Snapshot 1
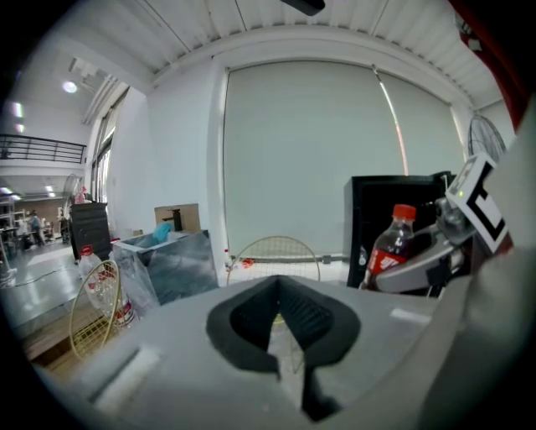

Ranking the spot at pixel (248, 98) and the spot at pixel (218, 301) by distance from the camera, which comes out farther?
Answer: That's the spot at pixel (248, 98).
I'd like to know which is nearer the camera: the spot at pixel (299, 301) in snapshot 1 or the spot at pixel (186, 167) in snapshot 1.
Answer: The spot at pixel (299, 301) in snapshot 1 is the nearer one.
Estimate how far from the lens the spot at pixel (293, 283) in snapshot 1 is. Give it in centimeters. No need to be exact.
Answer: 9 cm.
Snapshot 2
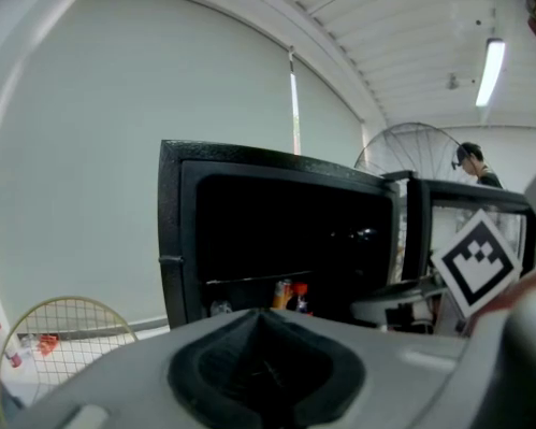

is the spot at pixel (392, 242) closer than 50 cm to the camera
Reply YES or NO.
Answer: YES
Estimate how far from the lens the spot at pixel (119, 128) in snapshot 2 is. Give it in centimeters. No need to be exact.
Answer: Estimated at 50 cm.
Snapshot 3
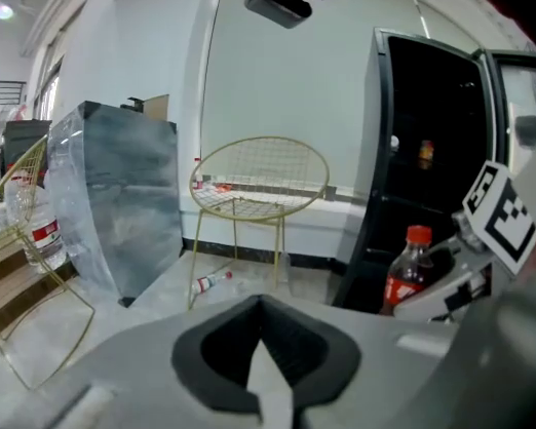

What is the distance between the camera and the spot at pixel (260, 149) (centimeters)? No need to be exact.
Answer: 96 cm, roughly.
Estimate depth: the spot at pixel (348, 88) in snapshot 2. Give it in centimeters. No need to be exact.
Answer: About 180 cm.
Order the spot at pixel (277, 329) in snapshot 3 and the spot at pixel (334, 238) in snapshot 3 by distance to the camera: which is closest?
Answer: Should be the spot at pixel (277, 329) in snapshot 3.
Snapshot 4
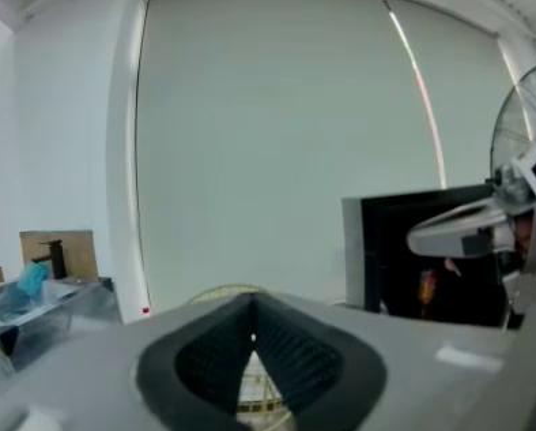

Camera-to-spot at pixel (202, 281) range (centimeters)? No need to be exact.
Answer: 102 cm.
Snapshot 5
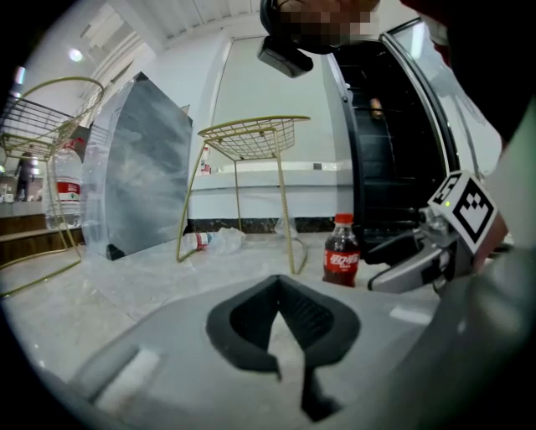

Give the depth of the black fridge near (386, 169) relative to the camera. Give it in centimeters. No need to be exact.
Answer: About 51 cm from the camera.
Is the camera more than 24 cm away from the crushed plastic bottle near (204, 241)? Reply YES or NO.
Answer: YES
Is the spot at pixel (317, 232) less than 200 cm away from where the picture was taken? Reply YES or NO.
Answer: YES
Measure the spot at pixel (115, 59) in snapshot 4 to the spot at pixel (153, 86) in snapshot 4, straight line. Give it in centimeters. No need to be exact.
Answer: Best guess: 26 cm.
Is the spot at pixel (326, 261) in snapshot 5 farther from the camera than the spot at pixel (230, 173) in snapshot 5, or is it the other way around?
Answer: The spot at pixel (230, 173) in snapshot 5 is farther.
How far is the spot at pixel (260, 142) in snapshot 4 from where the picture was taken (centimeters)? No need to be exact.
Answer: 99 cm.
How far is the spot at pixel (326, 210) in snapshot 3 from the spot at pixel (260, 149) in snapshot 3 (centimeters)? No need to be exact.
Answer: That's roughly 55 cm.
